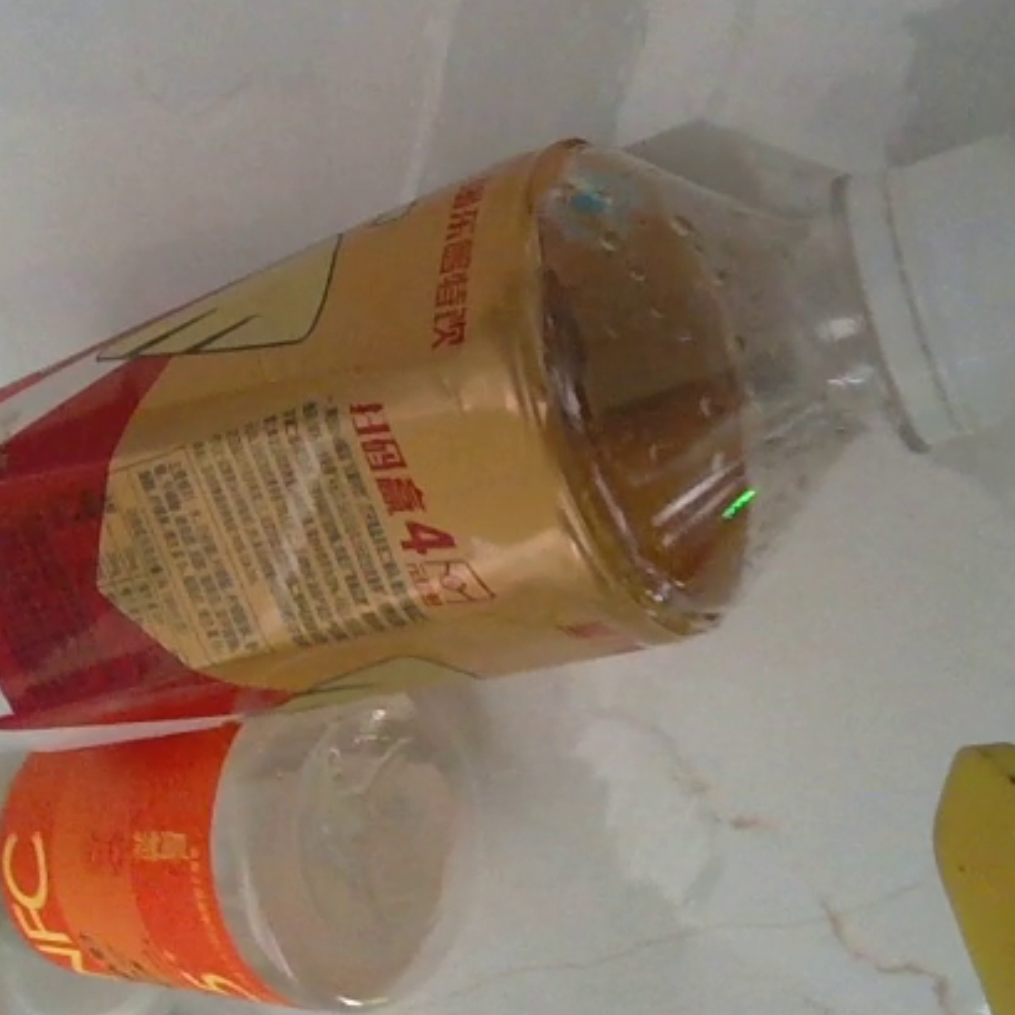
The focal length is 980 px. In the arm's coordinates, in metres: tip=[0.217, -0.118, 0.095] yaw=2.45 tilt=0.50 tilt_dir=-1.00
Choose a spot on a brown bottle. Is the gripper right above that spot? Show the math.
Brown bottle: pixel (373, 497)
Spot straight below the gripper: (556, 656)
Gap right in the picture: about -0.021 m
Gap up in the picture: about 0.019 m
Picture right, in the arm's axes = (cos(yaw), sin(yaw)) = (cos(2.45), sin(2.45)) = (-0.770, 0.638)
Picture up, in the arm's axes = (-sin(yaw), cos(yaw)) = (-0.638, -0.770)
Move = gap right * picture right + gap up * picture up = -0.021 * (-0.770, 0.638) + 0.019 * (-0.638, -0.770) = (0.004, -0.028) m
New position = tip + move = (0.217, -0.118) + (0.004, -0.028) = (0.221, -0.146) m
Length of the move = sqrt(0.004^2 + (-0.028)^2) = 0.028 m
Lined up (within 0.02 m)? 0.028 >= 0.02, so no
